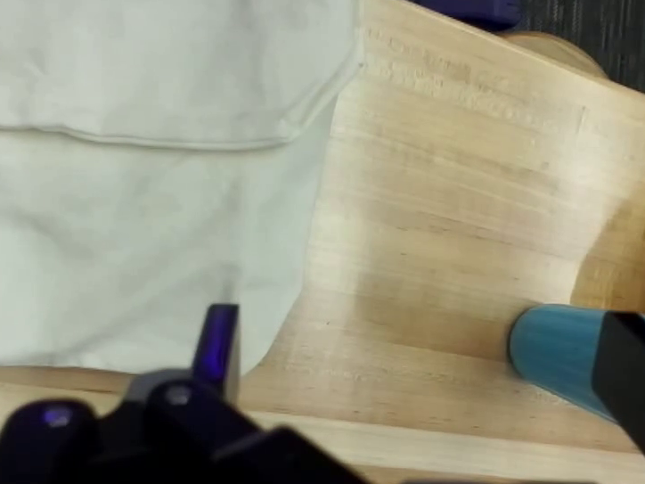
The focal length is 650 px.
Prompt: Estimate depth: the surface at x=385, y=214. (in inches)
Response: 16.0

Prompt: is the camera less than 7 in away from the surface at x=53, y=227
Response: no

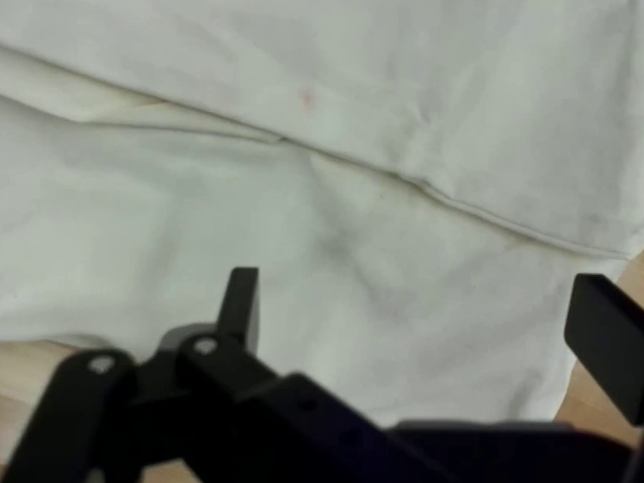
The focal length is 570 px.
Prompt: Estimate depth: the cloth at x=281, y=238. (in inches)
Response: 9.5

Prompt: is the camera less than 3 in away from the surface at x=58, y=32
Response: no

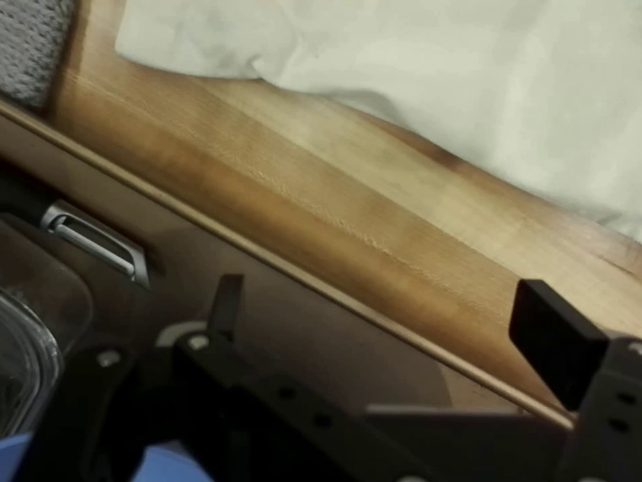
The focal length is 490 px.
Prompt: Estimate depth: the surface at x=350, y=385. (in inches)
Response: 11.3

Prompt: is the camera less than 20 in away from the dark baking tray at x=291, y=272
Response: yes

